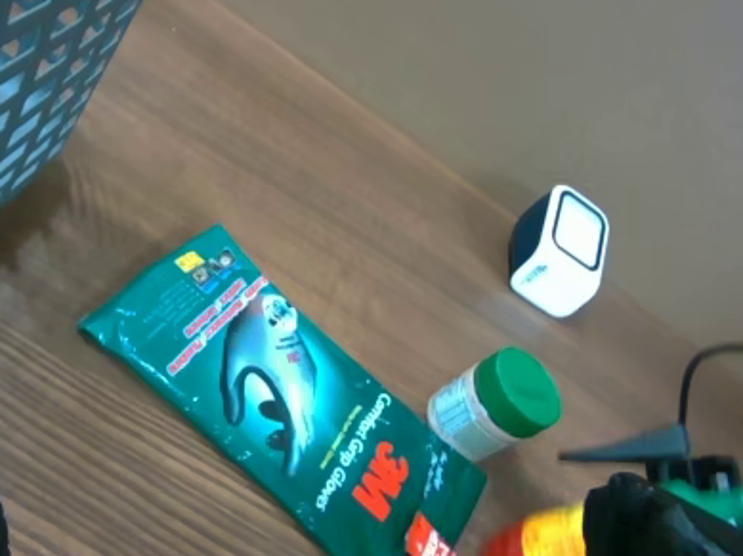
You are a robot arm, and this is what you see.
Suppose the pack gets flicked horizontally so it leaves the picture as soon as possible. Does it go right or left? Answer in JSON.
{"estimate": "left"}
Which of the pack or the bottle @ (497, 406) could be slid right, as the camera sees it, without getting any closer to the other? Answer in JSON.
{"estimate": "the bottle"}
